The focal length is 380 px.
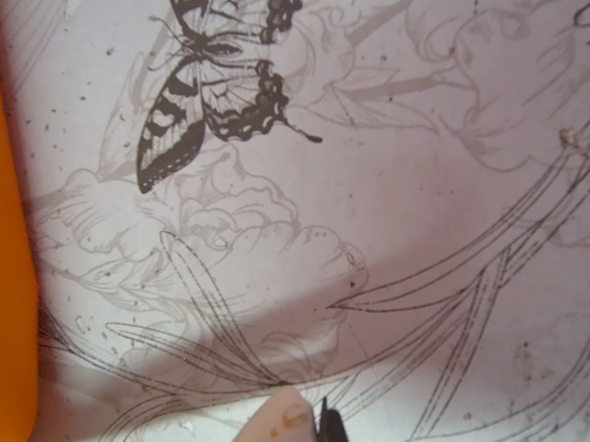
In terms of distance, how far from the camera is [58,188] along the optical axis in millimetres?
148

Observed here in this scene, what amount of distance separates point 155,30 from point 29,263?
0.095 m

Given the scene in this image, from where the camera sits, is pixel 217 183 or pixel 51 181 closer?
pixel 217 183

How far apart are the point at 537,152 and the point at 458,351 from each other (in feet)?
0.180

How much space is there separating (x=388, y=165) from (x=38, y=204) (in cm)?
13.3

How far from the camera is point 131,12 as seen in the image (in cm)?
13.2

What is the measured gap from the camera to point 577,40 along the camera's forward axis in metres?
0.090

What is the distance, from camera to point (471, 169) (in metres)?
0.100

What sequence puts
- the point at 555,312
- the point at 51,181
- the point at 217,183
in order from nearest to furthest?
the point at 555,312
the point at 217,183
the point at 51,181

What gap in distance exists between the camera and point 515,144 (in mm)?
96

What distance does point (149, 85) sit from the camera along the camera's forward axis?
132 millimetres

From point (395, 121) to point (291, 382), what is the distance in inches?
3.26

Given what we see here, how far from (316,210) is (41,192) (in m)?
0.109

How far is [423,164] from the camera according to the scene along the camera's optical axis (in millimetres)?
104

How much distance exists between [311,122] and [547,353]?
0.089 metres

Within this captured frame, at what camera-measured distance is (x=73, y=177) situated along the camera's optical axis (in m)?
0.146

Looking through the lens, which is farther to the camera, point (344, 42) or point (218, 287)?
point (218, 287)

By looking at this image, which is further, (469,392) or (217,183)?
(217,183)

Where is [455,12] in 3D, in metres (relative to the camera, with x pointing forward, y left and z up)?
(0.098, -0.043, 0.052)

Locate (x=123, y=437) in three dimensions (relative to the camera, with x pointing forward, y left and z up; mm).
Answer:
(148, 64, -76)

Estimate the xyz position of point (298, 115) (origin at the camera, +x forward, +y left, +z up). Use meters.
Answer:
(0.115, -0.002, 0.030)

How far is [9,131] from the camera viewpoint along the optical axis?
0.154 metres

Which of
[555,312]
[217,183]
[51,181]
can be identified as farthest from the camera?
[51,181]
